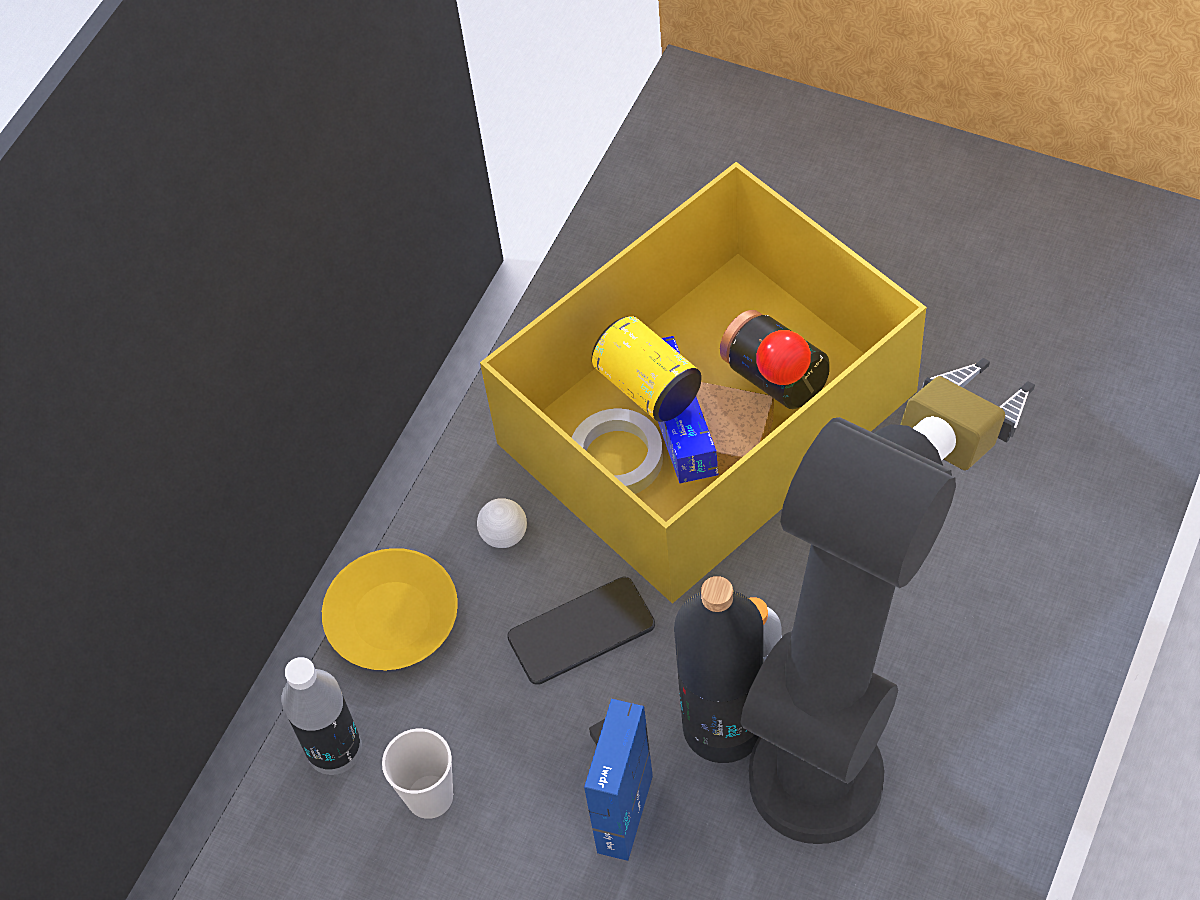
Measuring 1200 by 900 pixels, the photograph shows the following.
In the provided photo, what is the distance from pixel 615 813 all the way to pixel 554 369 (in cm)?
58.8

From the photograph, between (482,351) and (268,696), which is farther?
(482,351)

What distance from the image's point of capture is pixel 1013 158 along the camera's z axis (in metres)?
2.59

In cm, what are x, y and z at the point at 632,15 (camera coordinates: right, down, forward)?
(5.8, -78.0, 367.6)

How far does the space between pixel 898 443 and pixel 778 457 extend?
0.35 meters

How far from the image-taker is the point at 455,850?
84.90 inches

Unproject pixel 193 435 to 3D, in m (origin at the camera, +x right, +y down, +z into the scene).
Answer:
(-0.514, -0.018, 2.590)

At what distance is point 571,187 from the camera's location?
3.48 metres

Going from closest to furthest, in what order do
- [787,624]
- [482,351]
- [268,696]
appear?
1. [787,624]
2. [268,696]
3. [482,351]

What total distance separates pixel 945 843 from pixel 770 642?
27.4 centimetres

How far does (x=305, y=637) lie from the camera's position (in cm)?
305.8

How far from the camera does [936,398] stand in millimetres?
2007

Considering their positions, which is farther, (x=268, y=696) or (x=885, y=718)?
(x=268, y=696)

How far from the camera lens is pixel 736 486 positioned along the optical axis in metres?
2.21

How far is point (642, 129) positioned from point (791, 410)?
1.564 feet

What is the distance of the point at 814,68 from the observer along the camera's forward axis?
2.65 m

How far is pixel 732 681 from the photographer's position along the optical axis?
2.02 meters

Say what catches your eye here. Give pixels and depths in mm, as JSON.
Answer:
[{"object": "ball", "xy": [501, 523], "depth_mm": 2302}]
